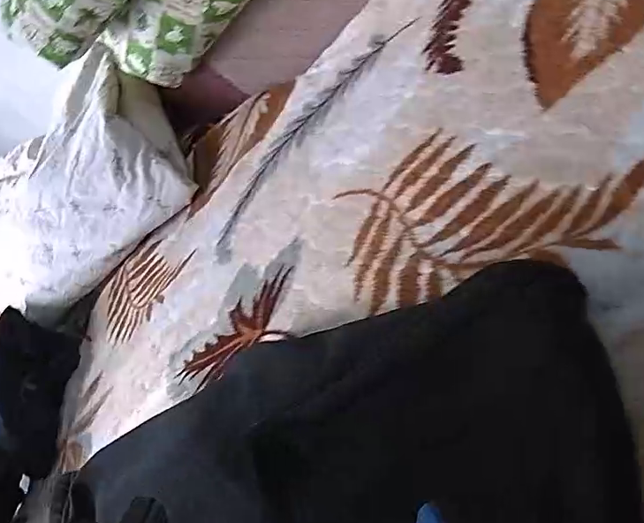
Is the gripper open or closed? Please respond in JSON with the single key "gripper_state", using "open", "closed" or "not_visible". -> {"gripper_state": "not_visible"}
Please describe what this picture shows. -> The picture shows a bed with a leaf-patterned cover, pillows at the upper left, and a large piece of dark fabric lying across the lower part of the view.
depth check: the point at (429, 448) beyond point (604, 149)? Return a boolean. -> false
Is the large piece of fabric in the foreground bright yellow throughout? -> No, it is black.
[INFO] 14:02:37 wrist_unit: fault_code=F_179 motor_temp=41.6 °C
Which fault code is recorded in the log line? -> The recorded fault code is F_179.
From where this photo was taken, how far away is the white pillow at (86, 192)? No need to be exact. -> Relative to the camera, the white pillow at (86, 192) sits at a depth of 568 millimeters.
